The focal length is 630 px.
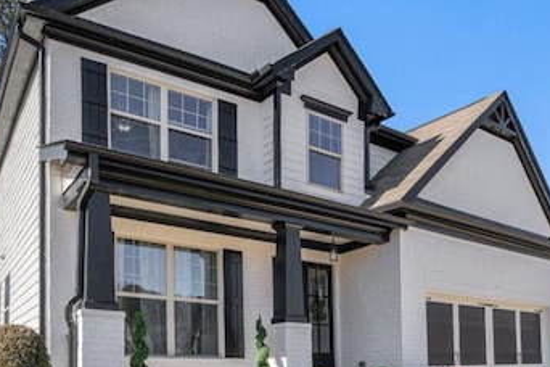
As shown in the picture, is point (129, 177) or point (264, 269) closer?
point (129, 177)

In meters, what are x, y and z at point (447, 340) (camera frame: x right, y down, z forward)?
(3.57, 3.23, 12.61)

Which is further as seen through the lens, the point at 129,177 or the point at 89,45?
the point at 89,45

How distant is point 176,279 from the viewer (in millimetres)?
10430

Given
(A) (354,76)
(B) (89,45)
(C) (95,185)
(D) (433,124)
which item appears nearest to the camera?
(C) (95,185)

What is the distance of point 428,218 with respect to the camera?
12249 mm

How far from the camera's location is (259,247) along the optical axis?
1135 cm

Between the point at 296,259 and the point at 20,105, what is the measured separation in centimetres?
593

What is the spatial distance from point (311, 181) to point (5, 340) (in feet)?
23.0

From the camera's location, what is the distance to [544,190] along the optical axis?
1603 cm

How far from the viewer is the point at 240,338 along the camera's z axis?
34.9 feet

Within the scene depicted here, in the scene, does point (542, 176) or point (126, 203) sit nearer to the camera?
point (126, 203)

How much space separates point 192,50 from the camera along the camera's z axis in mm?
11545

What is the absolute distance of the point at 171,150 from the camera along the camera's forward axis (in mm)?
10725

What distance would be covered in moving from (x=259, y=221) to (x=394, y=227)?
9.52 feet

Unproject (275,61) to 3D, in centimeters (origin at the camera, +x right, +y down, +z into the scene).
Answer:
(2, -236, 1255)

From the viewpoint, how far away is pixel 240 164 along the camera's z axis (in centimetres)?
1158

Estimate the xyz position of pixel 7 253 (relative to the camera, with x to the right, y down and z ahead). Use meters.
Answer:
(-5.30, 1.40, 12.47)

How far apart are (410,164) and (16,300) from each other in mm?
8312

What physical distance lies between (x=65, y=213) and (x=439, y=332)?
7645 mm

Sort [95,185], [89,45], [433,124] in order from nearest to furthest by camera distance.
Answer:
[95,185], [89,45], [433,124]

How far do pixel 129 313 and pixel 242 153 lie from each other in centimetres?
362

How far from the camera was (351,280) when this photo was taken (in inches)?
490
